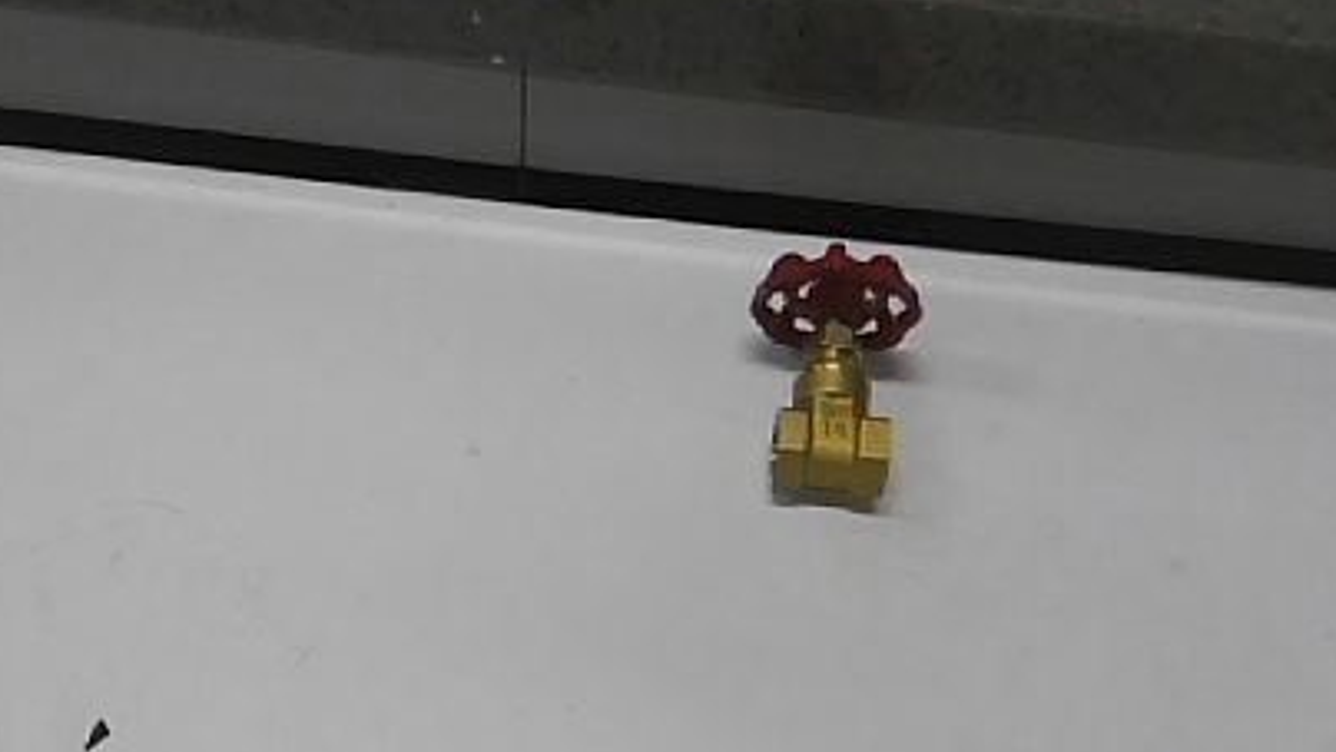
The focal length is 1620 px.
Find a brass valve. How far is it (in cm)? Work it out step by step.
Position in the image: (833, 306)
Opposite edges: (837, 246), (837, 498)
Size in the image = 498 - 246 = 252 px
Actual size ~ 7.4 cm
Depth = focal length * actual size / size in the image = 1620 * 7.4 / 252 = 47.6 cm
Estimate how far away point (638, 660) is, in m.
0.444
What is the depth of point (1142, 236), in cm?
56.1
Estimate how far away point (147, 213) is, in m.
0.536
